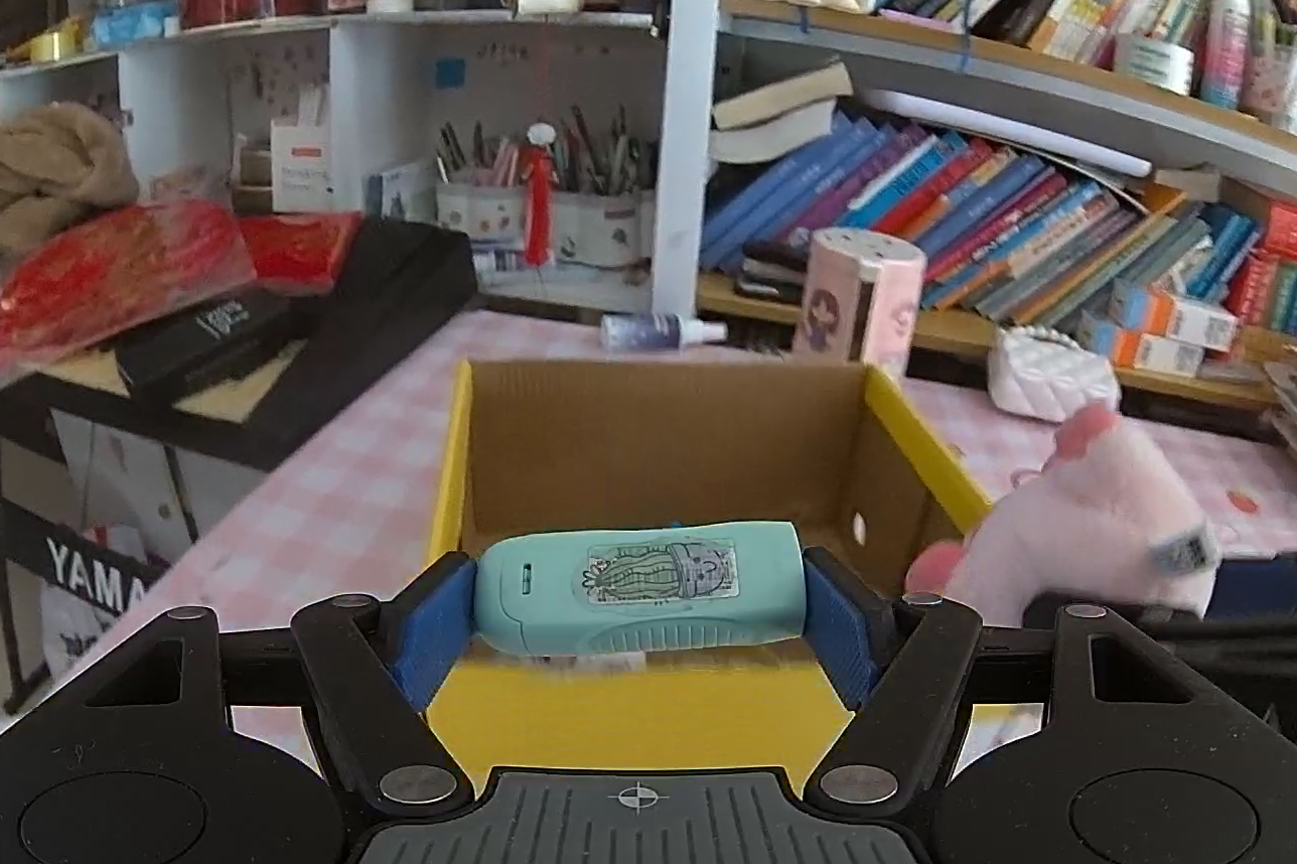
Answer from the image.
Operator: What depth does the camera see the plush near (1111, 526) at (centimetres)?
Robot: approximately 16.0cm
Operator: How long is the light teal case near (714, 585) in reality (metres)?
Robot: approximately 0.058m
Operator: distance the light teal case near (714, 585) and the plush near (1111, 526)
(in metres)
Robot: approximately 0.111m
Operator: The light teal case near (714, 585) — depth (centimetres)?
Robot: approximately 12.5cm
